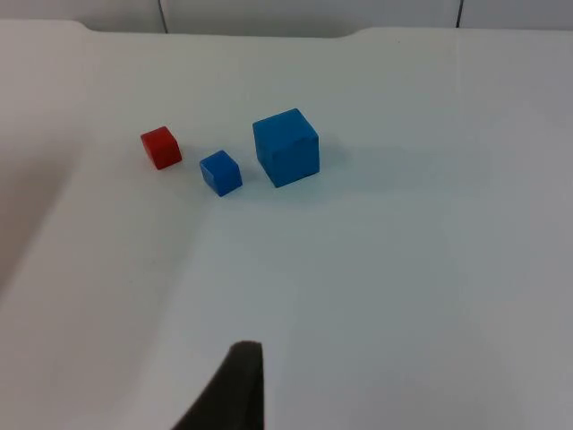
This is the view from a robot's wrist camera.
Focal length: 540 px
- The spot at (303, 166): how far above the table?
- 1.5 centimeters.
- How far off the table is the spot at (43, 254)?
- 0.0 centimeters.
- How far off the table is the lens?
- 38.6 centimeters.
